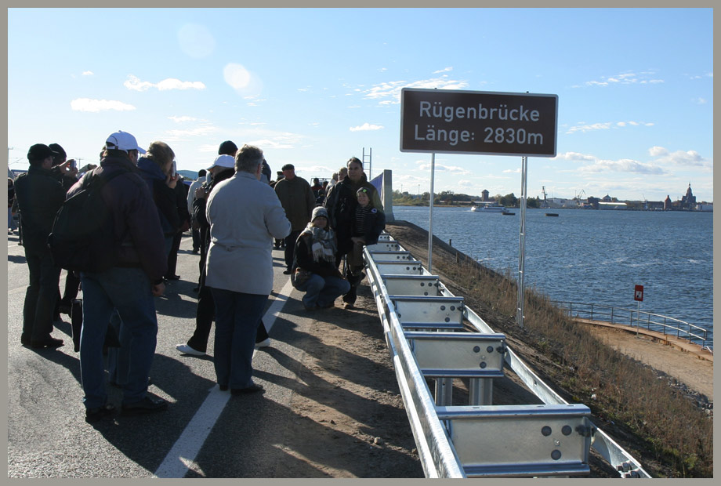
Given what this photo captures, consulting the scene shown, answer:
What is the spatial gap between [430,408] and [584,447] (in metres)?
0.72

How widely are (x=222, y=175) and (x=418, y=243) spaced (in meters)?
18.9

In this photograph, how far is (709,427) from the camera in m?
9.10

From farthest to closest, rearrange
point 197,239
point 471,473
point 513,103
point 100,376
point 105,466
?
point 197,239
point 513,103
point 100,376
point 105,466
point 471,473

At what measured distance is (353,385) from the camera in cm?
573

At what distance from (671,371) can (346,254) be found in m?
15.2

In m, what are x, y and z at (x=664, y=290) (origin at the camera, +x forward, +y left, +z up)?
(45.50, -21.54, -3.36)

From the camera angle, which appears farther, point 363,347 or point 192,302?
point 192,302

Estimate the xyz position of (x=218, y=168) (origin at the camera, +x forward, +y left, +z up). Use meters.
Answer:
(6.65, 1.48, 0.78)

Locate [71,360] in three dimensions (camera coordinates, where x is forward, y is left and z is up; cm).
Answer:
(611, 275, -112)

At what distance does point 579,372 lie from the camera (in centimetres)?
913

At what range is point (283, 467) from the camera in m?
3.94

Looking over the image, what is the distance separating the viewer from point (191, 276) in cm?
1205

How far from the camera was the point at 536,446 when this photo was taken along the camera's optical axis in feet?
9.45

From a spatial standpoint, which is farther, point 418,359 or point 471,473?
point 418,359

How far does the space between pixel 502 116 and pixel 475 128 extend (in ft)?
1.42

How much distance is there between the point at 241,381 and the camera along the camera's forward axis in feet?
17.1

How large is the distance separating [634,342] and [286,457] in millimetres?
23565

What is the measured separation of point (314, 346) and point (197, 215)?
8.82ft

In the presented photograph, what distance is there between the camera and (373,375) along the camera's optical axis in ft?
19.9

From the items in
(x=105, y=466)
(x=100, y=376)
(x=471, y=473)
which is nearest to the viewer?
(x=471, y=473)

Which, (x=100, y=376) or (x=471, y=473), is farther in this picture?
(x=100, y=376)

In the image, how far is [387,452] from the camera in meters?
4.28
